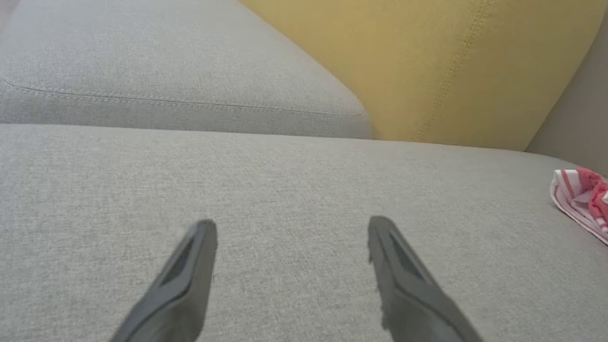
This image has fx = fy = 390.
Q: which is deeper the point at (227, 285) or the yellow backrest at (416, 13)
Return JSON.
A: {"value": "yellow backrest at (416, 13)"}
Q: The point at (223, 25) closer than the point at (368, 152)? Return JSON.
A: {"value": false}
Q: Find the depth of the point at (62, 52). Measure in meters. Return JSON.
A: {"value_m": 0.467}
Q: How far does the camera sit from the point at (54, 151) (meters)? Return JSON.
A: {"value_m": 0.258}
